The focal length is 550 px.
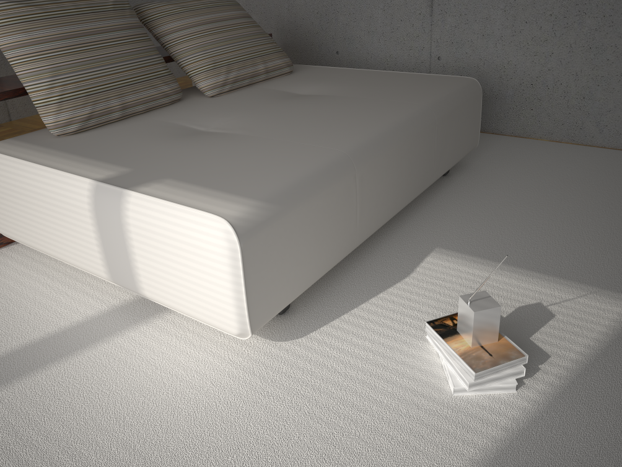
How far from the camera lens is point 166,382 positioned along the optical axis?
1766 millimetres

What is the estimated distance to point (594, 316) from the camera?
6.38 feet

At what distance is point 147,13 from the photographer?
302cm

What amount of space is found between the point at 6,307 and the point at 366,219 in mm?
1472

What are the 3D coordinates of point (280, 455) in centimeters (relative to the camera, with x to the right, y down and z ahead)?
(-8, 58, 150)

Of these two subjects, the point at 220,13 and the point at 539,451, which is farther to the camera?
the point at 220,13

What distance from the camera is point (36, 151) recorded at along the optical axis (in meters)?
2.29

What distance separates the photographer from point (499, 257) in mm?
2333

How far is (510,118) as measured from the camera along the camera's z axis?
12.2 feet

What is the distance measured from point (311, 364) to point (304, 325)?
0.21 meters

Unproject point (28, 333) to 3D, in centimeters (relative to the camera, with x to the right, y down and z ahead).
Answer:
(-103, 36, 203)

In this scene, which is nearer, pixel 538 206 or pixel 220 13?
pixel 538 206

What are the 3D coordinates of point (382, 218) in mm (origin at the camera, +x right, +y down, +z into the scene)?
(310, -65, 2377)

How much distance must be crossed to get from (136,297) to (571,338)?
1.60 metres

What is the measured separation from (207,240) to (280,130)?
87 centimetres

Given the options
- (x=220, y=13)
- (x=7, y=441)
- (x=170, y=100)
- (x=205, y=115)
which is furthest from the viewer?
(x=220, y=13)

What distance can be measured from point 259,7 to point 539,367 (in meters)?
3.80

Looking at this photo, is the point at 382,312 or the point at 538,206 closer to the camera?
the point at 382,312

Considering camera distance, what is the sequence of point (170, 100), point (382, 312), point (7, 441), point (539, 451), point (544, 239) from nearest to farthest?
point (539, 451) → point (7, 441) → point (382, 312) → point (544, 239) → point (170, 100)

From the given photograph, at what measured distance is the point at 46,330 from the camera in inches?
80.6

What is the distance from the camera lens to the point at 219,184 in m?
1.84

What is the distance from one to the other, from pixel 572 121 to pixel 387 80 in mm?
1298

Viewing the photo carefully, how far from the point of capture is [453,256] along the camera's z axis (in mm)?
2359
